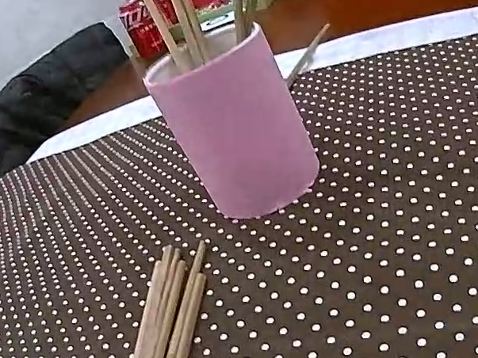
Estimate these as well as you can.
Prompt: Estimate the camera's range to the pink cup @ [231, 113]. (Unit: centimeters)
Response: About 27.8 centimeters from the camera.

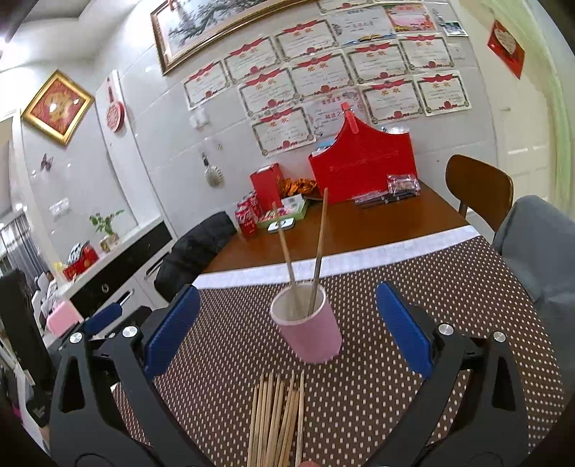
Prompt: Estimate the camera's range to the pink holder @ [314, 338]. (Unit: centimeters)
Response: About 26.7 centimeters from the camera.

